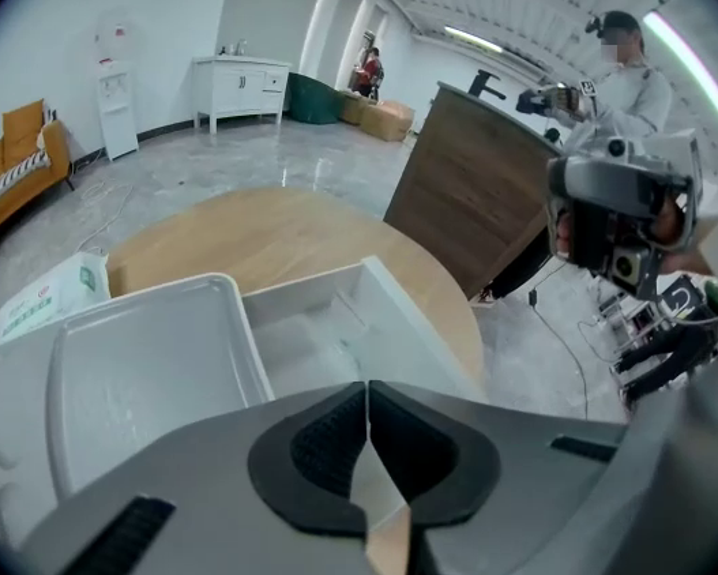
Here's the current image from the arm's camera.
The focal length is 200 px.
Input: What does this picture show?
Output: A wide-angle view from a gripper over a round wooden table with a pale tray and a white open-topped box, in a bright room where a person in a cap holds a similar device.
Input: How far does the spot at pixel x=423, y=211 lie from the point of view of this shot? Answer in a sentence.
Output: Looking through the camera, the spot at pixel x=423, y=211 is about 642 millimetres away.
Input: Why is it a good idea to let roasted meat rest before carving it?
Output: Resting lets the juices settle back into the meat, so less is lost when it is cut.
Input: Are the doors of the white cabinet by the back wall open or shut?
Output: Shut
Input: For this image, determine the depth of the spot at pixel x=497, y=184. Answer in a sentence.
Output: Relative to the camera, the spot at pixel x=497, y=184 sits at a depth of 468 millimetres.
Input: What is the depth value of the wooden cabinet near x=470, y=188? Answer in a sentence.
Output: In camera coordinates, the wooden cabinet near x=470, y=188 has a depth of 517 millimetres.
